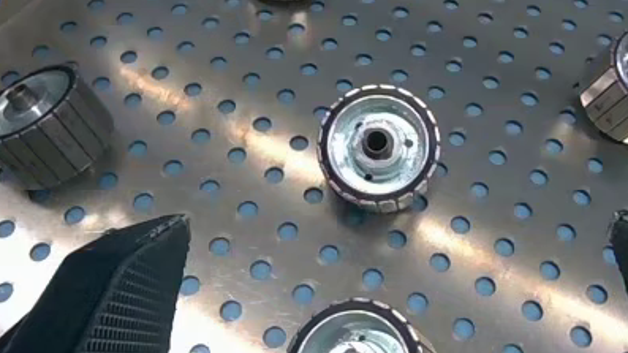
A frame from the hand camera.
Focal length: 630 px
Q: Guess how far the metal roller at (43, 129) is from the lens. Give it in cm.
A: 19.7 cm
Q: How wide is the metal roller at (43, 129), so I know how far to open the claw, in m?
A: 0.037 m
